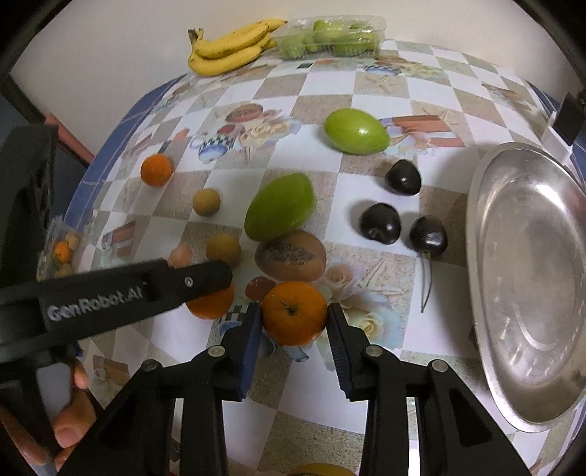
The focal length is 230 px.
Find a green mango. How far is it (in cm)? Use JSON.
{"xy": [284, 205], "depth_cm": 13.9}
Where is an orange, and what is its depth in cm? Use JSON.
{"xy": [293, 308], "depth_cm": 11.0}
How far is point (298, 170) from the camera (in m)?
0.184
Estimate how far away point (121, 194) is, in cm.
27.0
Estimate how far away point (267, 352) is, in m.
0.139
